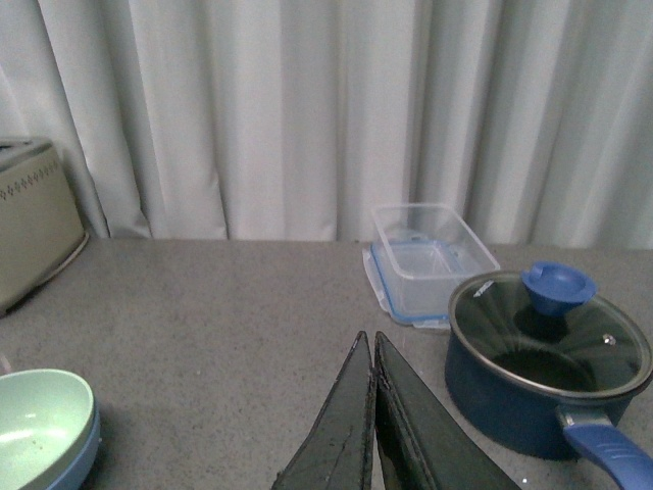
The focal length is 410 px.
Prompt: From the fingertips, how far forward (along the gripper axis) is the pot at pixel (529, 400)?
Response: 14.5 cm

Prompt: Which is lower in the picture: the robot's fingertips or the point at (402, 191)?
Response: the robot's fingertips

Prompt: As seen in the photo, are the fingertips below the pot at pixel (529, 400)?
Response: no

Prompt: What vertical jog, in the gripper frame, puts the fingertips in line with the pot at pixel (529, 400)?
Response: 19.8 cm down

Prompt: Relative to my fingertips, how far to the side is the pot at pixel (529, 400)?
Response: 15.4 cm to the right

